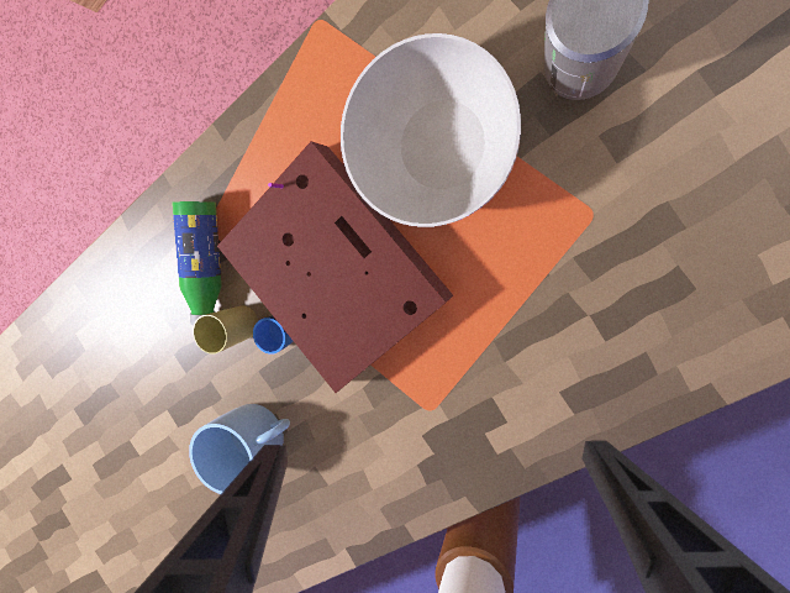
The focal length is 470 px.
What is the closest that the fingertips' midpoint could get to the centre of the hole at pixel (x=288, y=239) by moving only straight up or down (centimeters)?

about 24.3 cm

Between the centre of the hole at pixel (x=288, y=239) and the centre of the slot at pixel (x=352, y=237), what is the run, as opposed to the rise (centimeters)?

about 7.6 cm

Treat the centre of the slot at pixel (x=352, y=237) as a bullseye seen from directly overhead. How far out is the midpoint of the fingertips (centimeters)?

about 16.8 cm

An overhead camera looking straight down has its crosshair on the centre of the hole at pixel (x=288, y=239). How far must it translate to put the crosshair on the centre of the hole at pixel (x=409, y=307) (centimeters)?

about 15.4 cm

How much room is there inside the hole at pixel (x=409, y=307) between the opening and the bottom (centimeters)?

about 1.2 cm

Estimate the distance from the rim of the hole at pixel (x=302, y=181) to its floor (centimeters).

about 0.8 cm

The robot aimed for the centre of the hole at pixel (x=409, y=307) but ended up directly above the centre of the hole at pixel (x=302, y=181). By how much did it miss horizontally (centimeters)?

about 17.5 cm

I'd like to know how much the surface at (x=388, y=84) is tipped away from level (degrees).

about 66°

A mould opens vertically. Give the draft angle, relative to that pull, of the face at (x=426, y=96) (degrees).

about 52°

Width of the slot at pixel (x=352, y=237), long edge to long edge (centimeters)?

about 1.2 cm

